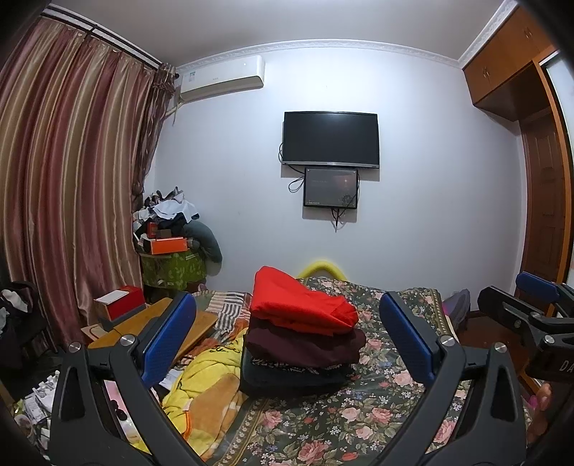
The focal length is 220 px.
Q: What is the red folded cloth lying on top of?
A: A dark maroon folded cloth
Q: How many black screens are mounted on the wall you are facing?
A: Two
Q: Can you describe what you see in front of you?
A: I see a bedroom with a floral-covered bed holding a stack of red and dark folded cloths, a cluttered area beside it, long striped curtains on the left, and screens and an air conditioner on a white wall.
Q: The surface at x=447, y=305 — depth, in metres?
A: 1.31
